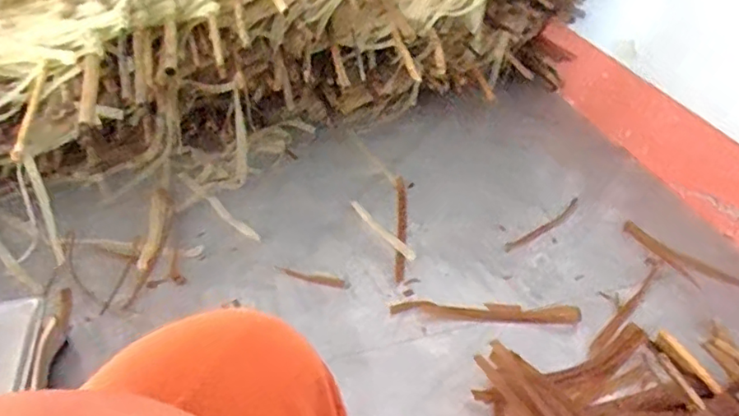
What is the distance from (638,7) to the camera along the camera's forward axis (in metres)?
1.296

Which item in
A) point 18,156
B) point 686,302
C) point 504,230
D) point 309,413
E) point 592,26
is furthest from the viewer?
point 592,26

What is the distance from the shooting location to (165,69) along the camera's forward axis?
39.56 inches

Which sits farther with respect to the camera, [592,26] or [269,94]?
[592,26]

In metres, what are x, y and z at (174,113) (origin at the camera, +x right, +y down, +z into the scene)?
(-0.420, -0.204, 1.216)

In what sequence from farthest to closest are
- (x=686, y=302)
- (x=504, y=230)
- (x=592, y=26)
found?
(x=592, y=26) > (x=504, y=230) > (x=686, y=302)

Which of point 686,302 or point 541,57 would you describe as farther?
point 541,57

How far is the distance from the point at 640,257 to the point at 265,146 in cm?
82.9

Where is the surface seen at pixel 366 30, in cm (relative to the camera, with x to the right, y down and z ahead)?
(-0.6, -38.7, 123.4)

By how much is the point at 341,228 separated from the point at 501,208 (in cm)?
33.9

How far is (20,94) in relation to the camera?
1032 millimetres

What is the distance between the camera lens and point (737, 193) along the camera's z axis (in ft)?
3.827

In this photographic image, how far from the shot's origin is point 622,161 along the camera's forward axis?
1320 mm

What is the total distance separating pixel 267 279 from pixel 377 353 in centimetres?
26.0

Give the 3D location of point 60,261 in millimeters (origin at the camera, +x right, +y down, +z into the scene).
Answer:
(-594, 102, 1084)

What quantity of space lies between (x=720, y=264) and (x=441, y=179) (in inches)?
22.25

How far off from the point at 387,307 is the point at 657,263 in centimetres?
52.8

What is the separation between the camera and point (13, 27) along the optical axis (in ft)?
3.487

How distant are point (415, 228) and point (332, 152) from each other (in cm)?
28.7

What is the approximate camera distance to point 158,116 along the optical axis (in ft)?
3.964

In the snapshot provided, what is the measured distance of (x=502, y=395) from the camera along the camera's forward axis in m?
0.838

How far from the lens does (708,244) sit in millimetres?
1134

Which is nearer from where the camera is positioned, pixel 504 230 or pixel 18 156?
pixel 18 156
